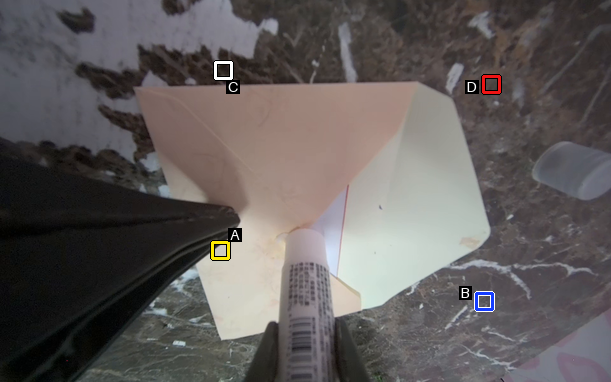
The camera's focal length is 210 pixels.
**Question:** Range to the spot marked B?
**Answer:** Around 21.7 centimeters.

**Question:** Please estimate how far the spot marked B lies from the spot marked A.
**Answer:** Around 26.0 centimeters.

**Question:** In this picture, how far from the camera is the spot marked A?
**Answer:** Around 12.0 centimeters.

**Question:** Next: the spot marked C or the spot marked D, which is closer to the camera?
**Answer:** The spot marked C.

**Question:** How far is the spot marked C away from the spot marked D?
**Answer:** Around 12.3 centimeters.

